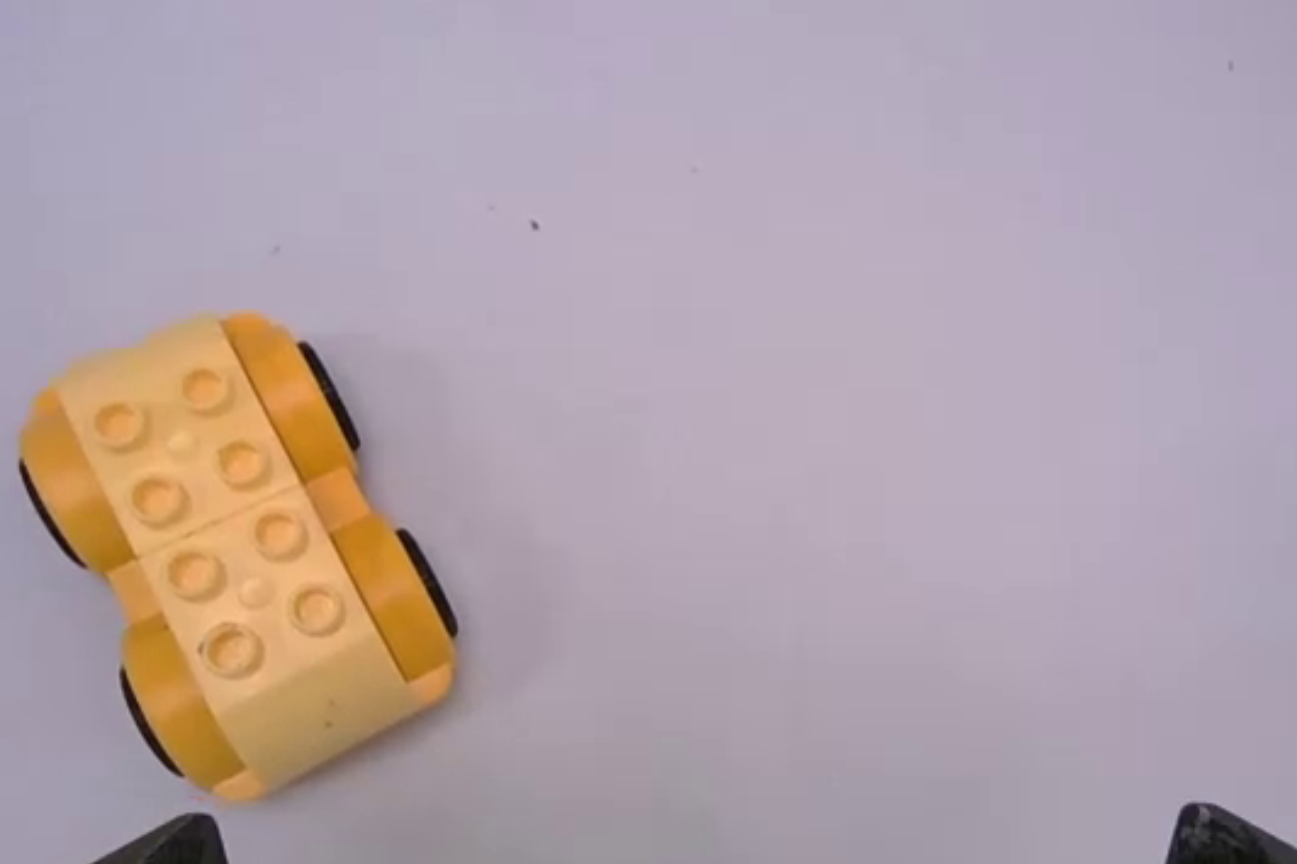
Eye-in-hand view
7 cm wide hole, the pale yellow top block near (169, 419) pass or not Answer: Yes
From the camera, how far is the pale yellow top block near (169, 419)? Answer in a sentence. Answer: The pale yellow top block near (169, 419) has a depth from the camera of 17.8 cm.
